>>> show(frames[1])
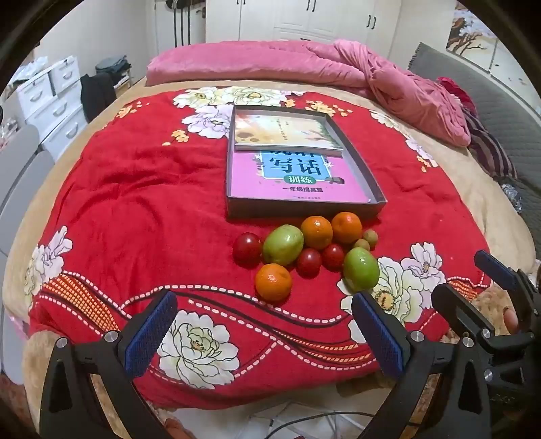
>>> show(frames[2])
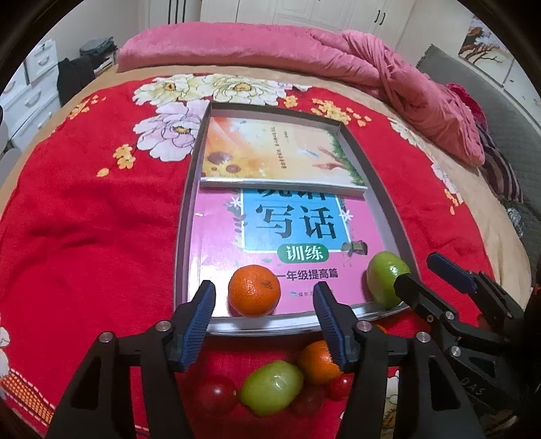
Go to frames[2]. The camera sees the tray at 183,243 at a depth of 15.6 cm.
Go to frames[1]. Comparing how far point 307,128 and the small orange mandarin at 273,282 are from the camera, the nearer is the small orange mandarin at 273,282.
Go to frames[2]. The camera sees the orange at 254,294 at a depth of 13.6 cm.
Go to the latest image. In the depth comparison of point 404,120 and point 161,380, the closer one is point 161,380.
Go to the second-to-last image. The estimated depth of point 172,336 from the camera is 18.0 cm.
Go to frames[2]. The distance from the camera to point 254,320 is 15.2 cm.
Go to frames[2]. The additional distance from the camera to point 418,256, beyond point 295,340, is 7.0 cm.
